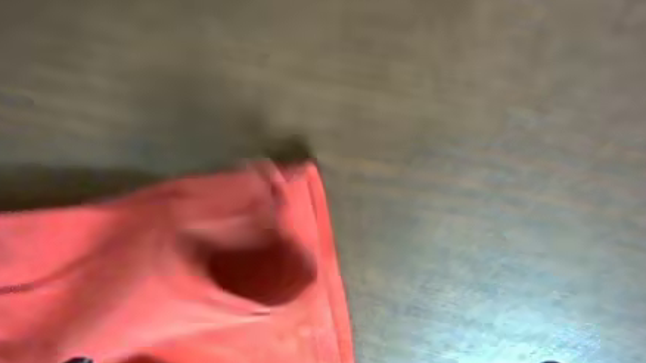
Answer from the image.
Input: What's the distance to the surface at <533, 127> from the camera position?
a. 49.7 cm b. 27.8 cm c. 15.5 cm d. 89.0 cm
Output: c
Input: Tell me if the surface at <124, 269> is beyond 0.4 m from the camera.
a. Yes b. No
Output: b
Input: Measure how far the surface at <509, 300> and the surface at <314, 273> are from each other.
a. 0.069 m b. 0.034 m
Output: a
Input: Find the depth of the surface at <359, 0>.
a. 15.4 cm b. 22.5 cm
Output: a
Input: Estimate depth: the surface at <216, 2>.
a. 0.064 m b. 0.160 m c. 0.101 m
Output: b
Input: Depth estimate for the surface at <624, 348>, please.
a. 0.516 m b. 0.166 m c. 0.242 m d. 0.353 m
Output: b
